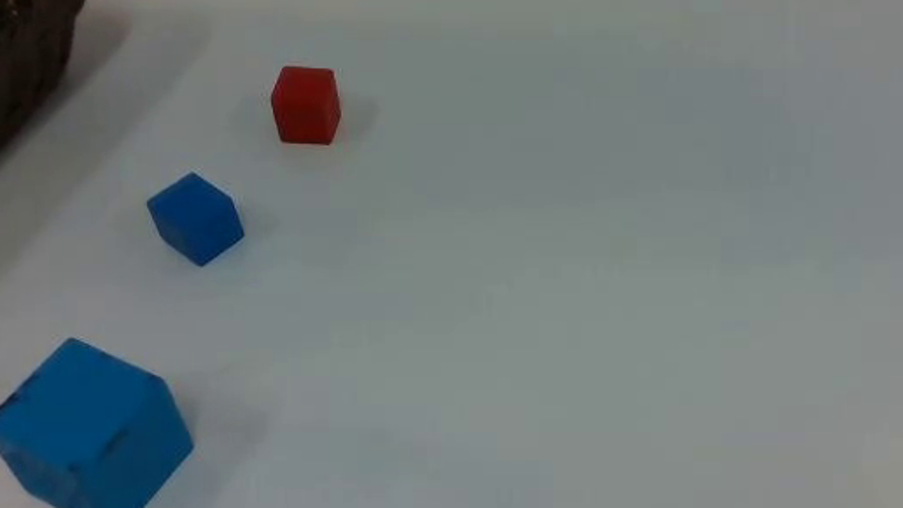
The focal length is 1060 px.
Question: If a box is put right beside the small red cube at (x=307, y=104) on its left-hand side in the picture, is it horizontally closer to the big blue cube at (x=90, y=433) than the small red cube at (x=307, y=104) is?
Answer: Yes.

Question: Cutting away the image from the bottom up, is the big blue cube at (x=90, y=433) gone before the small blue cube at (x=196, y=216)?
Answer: Yes.

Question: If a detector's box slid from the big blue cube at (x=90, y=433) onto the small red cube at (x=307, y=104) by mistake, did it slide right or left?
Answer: Right.

